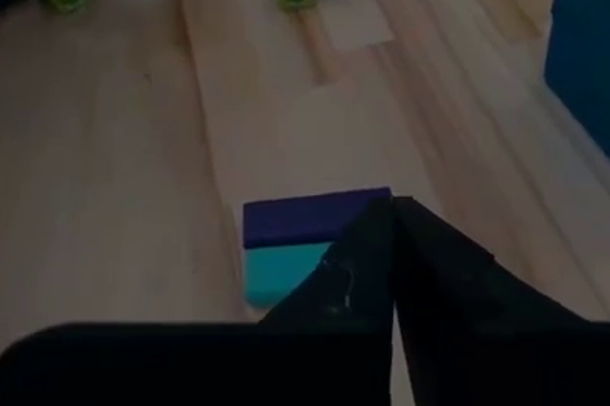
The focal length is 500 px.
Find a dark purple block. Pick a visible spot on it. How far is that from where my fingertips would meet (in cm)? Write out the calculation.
Where the fingertips would meet: at (392, 217), depth ≈ 10.9 cm
Dark purple block: at (303, 220), depth ≈ 24.9 cm
Ahead = object depth - fingertip depth = 24.9 - 10.9 = 14.0 cm
Right of the fingertips ≈ -3.1 cm
Down from the fingertips ≈ 2.5 cm
Distance = sqrt(ahead^2 + right^2 + down^2) = sqrt(14.0^2 + (-3.1)^2 + 2.5^2) = 14.6 cm
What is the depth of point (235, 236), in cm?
25.9
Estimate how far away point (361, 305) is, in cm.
6.0
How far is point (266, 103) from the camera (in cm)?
31.3
